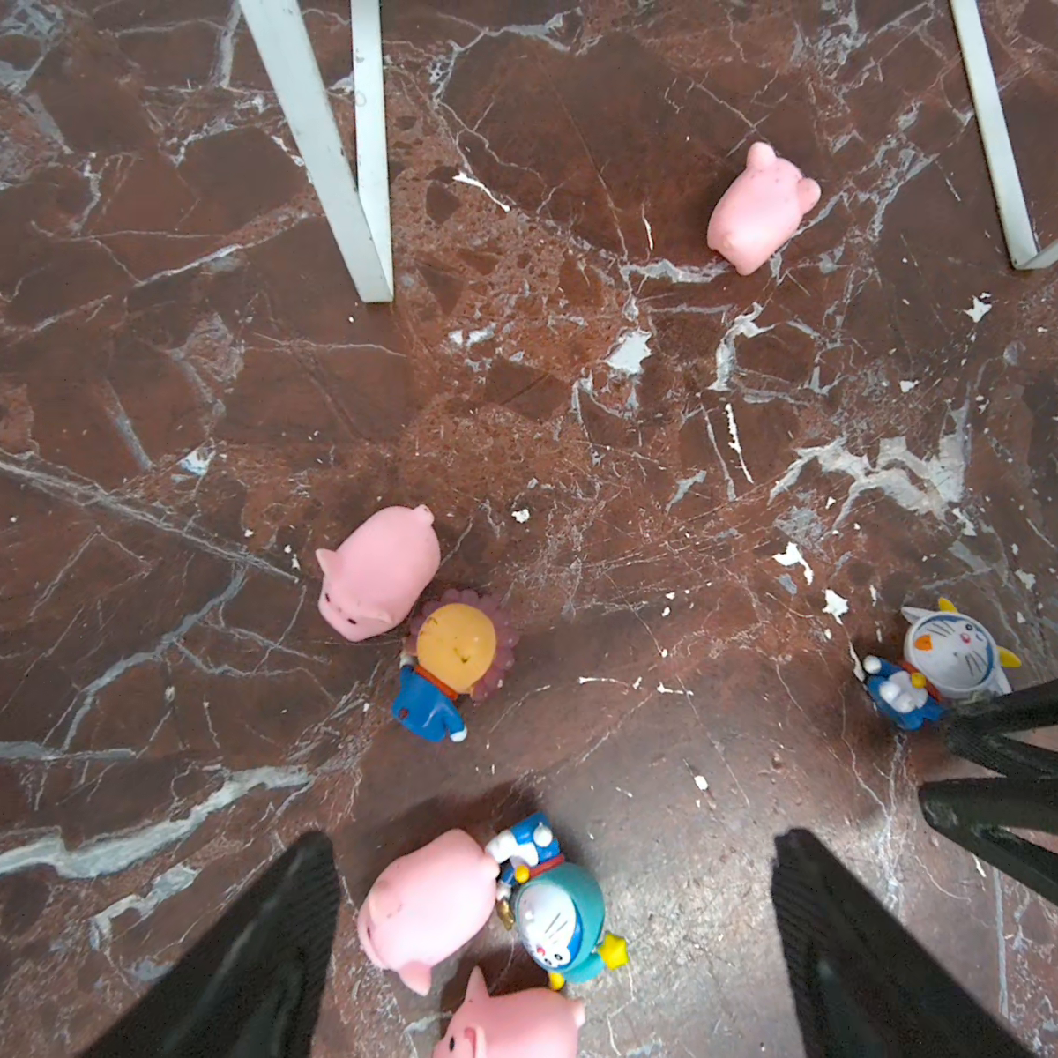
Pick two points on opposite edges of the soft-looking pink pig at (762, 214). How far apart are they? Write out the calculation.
Physical size ≈ 3.1 cm
Opposite edges: (728, 189), (791, 236)
Apparent size = sqrt((791 - 728)^2 + (236 - 189)^2) = 79 px
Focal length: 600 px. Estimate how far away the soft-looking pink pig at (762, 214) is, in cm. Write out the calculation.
Depth = focal length * physical size / apparent size = 600 * 3.1 / 79 = 23.5 cm
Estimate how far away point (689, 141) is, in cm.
26.5
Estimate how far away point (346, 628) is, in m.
0.201
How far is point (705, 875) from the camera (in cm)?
21.4
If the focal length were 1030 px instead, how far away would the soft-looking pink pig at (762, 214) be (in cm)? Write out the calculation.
Depth = focal length * physical size / apparent size = 1030 * 3.1 / 79 = 40.4 cm
